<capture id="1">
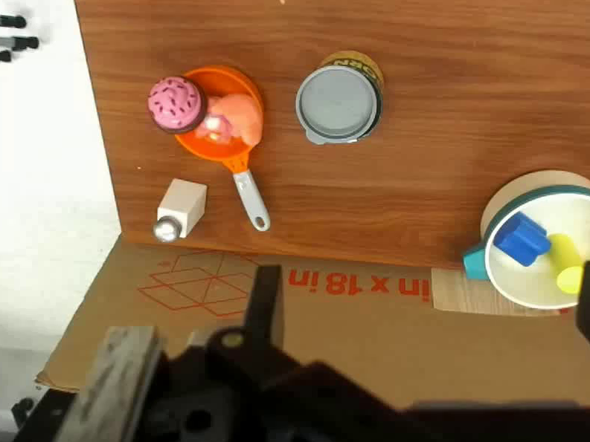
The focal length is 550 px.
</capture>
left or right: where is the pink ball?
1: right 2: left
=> 2
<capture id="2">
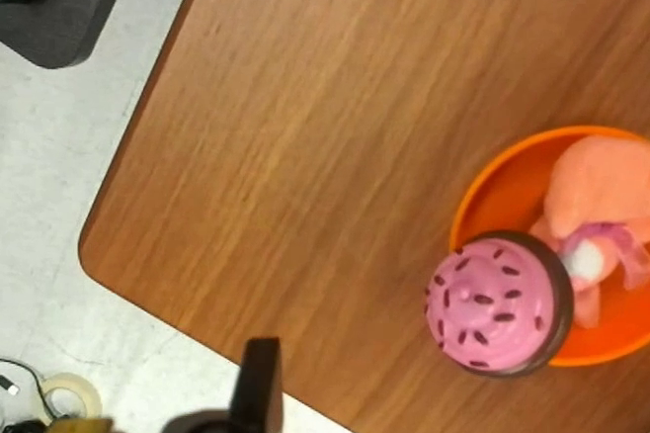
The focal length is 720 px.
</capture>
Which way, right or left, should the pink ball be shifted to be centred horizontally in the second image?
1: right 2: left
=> 2
